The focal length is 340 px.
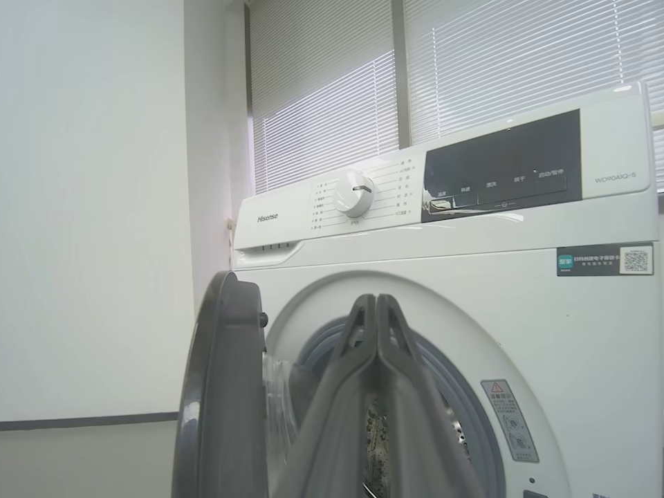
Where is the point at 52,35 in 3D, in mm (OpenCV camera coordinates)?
(-1235, -943, 1628)

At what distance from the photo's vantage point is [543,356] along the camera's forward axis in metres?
0.274

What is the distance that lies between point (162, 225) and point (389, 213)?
155.8 centimetres

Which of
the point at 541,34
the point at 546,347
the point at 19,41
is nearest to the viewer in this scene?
the point at 546,347

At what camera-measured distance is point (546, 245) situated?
0.282 m

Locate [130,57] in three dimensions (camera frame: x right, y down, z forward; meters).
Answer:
(-0.929, -0.883, 1.699)

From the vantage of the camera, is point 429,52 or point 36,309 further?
point 36,309

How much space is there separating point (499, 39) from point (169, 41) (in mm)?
1495

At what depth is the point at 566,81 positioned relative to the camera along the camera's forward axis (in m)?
1.233

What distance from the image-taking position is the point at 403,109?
1617 millimetres

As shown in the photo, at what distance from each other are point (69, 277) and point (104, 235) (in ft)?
1.092

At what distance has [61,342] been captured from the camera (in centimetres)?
174.5

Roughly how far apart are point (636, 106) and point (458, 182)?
158 mm

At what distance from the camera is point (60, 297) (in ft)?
6.063

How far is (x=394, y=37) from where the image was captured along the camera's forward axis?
1.758 m

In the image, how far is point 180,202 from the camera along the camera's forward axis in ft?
5.673

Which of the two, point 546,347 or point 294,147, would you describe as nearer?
point 546,347

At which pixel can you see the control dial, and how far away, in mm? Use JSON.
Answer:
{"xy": [354, 194], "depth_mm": 447}
